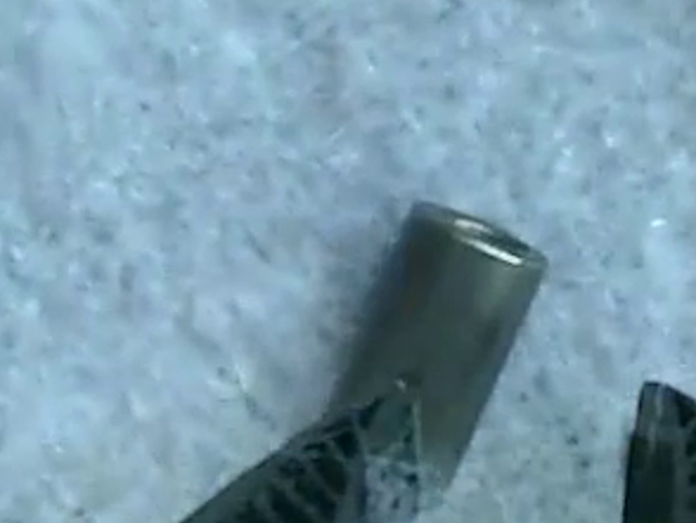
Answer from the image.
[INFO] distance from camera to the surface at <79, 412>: 15.1 centimeters
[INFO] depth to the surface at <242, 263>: 14.4 centimeters
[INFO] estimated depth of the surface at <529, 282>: 12.9 centimeters
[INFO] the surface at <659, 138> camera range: 13.1 centimeters
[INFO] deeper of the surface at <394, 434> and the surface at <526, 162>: the surface at <526, 162>
